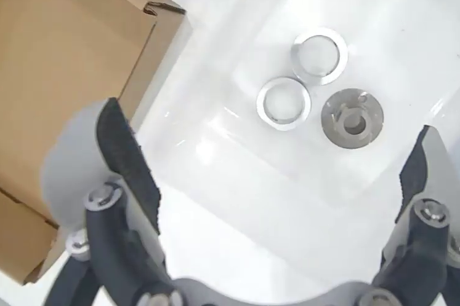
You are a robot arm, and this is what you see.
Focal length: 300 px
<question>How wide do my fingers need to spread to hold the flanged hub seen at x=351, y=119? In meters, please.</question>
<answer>0.05 m</answer>
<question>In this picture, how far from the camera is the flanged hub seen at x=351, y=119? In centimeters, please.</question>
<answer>26 cm</answer>
